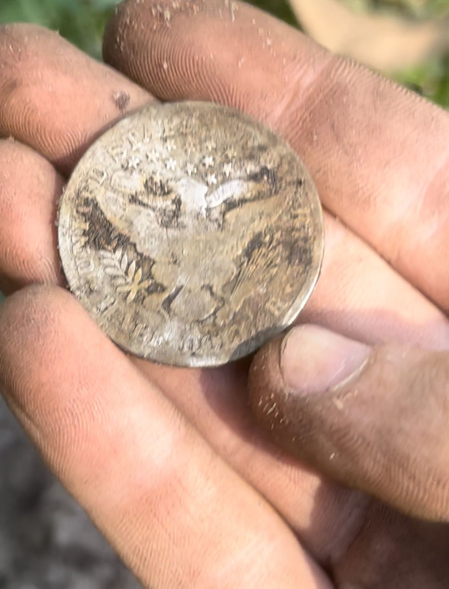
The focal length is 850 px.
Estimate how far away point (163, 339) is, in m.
0.096
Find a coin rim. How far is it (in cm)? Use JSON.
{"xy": [281, 320], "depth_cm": 9.5}
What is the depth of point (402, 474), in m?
0.084
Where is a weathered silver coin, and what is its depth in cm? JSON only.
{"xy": [190, 234], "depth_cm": 9.8}
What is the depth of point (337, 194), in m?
0.105
